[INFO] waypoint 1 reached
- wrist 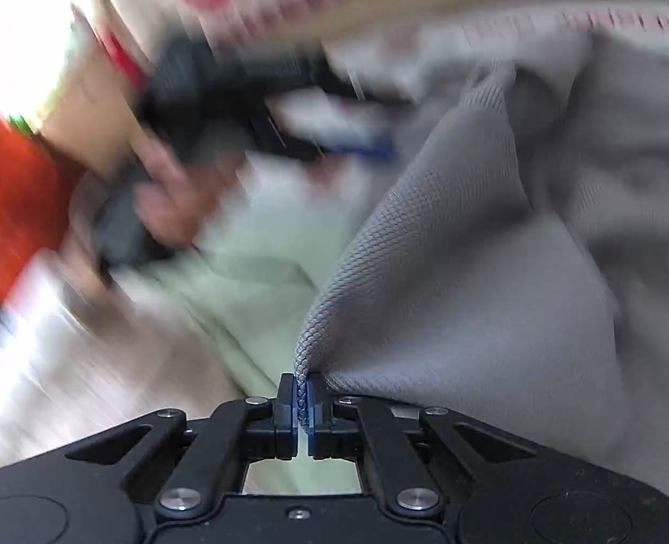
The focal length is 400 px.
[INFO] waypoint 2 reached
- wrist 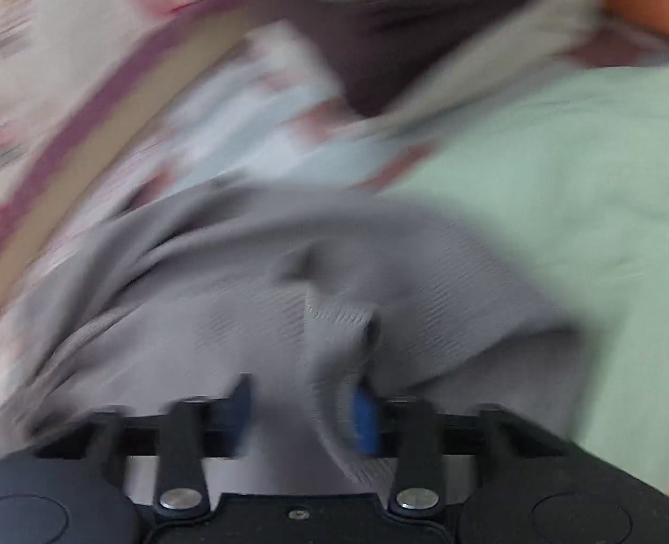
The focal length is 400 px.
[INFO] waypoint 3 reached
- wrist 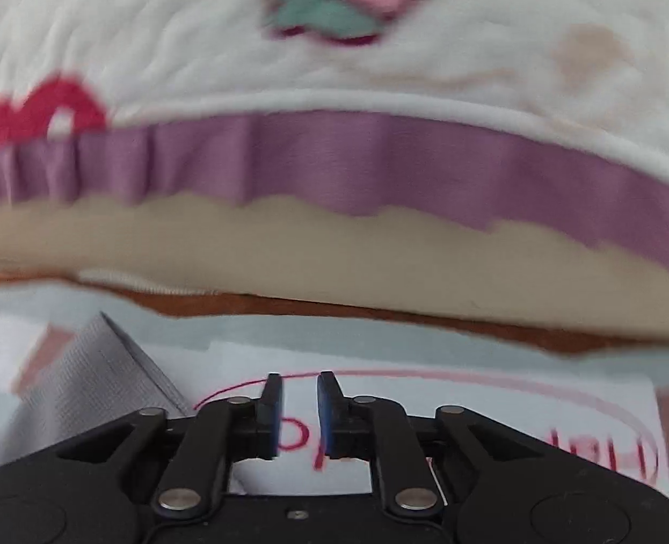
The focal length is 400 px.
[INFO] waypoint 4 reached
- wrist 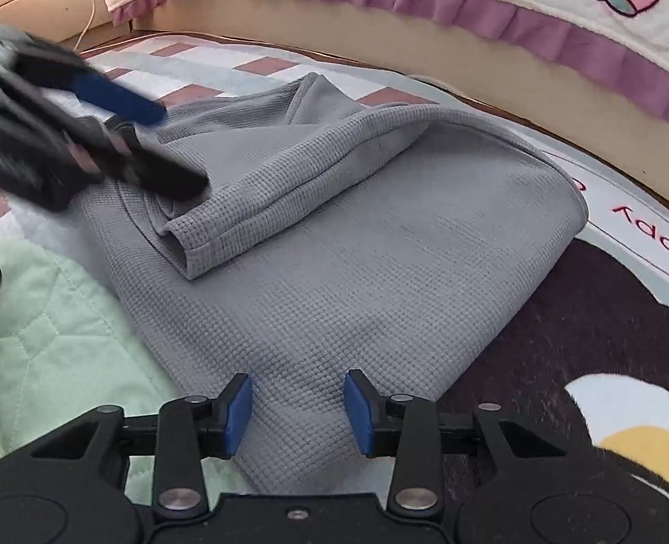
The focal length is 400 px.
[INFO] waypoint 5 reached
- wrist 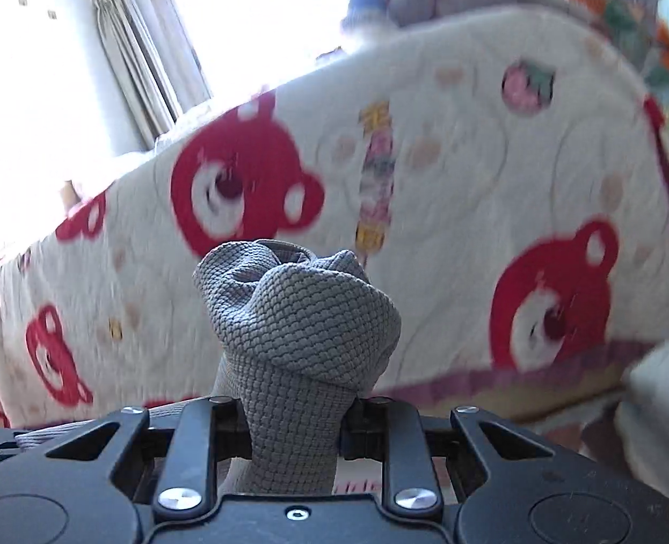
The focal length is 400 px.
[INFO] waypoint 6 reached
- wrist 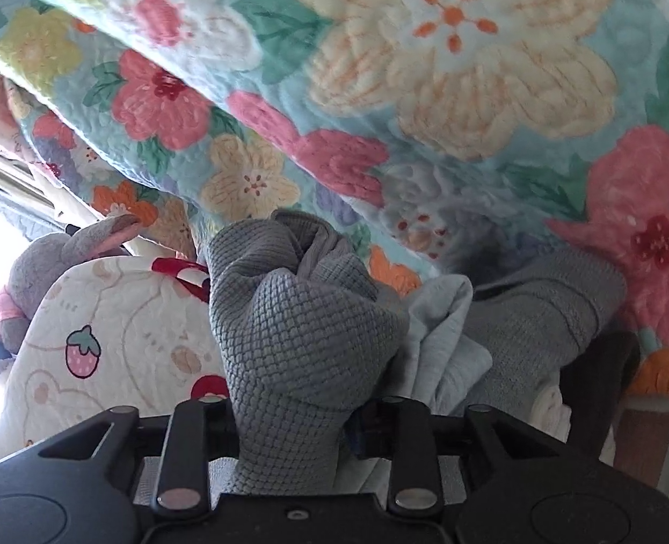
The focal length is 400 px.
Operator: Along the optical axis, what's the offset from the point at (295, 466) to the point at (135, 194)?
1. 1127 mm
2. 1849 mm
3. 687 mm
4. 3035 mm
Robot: 3.
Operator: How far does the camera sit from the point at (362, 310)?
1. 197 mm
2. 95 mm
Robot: 2.
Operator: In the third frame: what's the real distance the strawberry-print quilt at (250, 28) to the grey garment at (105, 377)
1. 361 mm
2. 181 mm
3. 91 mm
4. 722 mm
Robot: 2.
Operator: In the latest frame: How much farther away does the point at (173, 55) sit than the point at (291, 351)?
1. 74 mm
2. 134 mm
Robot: 2.
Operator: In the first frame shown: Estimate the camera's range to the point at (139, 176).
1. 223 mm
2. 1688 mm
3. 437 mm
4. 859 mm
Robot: 1.
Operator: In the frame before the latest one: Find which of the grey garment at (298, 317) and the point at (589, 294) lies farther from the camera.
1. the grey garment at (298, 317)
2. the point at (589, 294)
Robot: 2.
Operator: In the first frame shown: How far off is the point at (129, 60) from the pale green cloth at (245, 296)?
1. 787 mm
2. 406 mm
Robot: 1.
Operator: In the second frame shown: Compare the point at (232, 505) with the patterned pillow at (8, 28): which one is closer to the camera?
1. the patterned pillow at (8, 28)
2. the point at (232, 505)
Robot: 2.
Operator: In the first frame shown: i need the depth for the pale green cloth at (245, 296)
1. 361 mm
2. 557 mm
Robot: 1.
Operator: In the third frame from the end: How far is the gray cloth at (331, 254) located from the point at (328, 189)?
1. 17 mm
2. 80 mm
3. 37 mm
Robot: 3.
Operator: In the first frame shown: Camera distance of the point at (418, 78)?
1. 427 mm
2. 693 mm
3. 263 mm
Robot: 1.
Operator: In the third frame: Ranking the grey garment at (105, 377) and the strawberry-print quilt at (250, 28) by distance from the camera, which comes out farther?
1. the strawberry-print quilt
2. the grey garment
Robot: 2.
